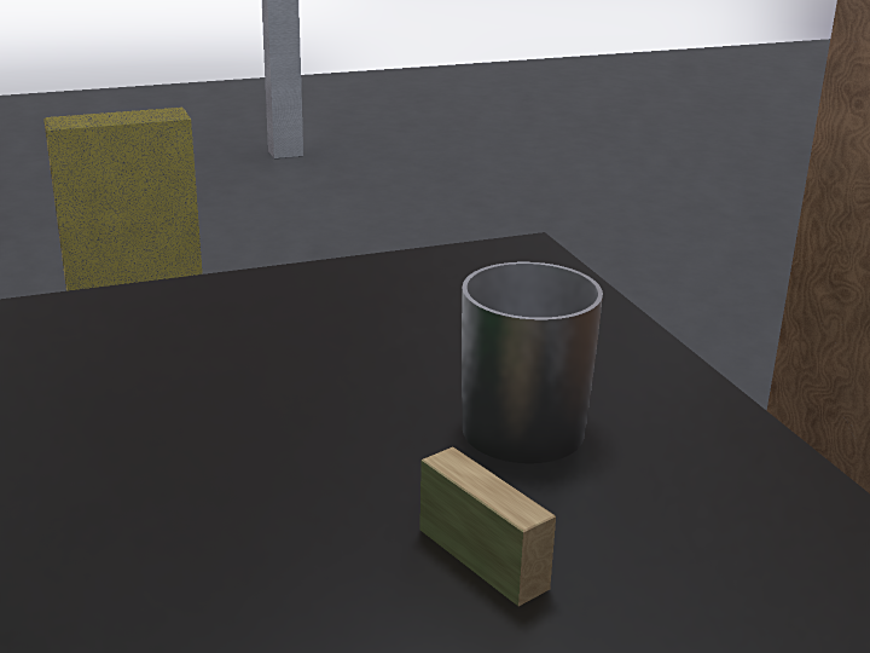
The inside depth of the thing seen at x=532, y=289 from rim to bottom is 4 in.
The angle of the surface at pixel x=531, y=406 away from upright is 2°.
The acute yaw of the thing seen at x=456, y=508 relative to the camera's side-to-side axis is 51°.
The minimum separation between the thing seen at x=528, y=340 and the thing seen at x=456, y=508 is 3 in.
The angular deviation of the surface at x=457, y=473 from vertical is 90°.
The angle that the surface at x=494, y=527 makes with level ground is 90°.
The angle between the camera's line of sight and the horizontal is 26°.
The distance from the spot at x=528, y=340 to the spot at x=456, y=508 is 5 in.
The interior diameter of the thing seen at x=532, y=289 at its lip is 3 in.
